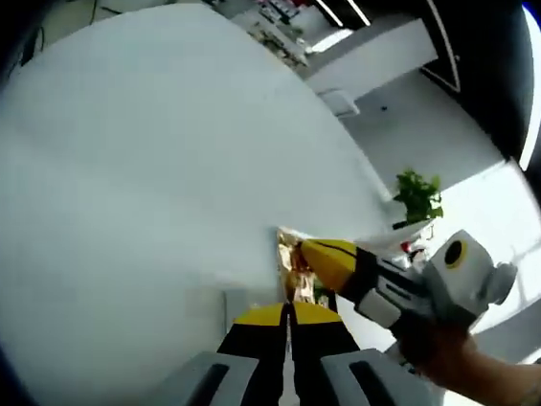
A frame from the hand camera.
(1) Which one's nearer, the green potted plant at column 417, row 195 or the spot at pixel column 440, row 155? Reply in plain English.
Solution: The green potted plant at column 417, row 195 is the nearer one.
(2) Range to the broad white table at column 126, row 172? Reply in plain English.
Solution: Around 5.7 inches.
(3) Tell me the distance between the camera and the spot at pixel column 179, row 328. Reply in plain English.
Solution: It's 4.8 inches away.
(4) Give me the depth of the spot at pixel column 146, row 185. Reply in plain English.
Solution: Close to 6.2 inches.
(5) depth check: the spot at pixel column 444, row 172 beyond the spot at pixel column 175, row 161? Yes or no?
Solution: Yes
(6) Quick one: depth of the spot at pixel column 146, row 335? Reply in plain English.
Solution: Approximately 4.0 inches.
